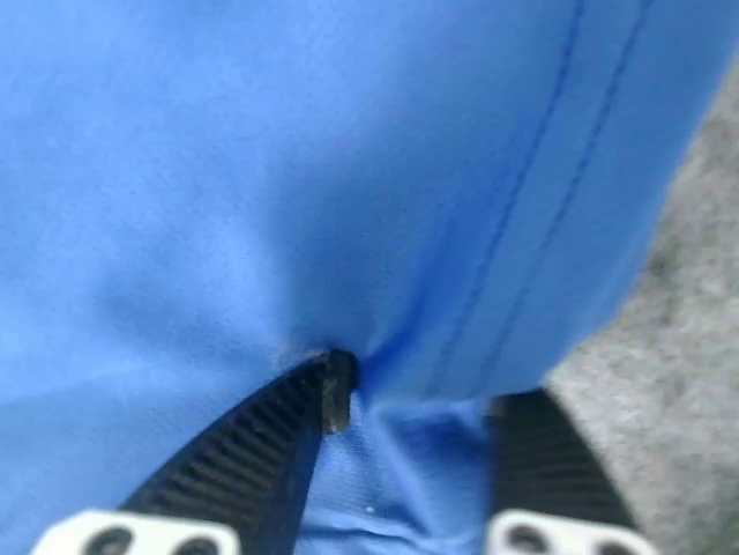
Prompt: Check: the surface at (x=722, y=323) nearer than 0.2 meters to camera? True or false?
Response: true

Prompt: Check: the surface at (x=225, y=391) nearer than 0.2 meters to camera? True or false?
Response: true

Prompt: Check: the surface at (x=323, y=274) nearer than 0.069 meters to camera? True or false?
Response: false

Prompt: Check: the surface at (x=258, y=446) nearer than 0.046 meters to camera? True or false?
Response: false

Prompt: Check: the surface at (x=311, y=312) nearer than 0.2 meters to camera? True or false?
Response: true

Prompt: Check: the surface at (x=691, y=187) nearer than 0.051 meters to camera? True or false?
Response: false

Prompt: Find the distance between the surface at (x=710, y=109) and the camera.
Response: approx. 0.087 meters

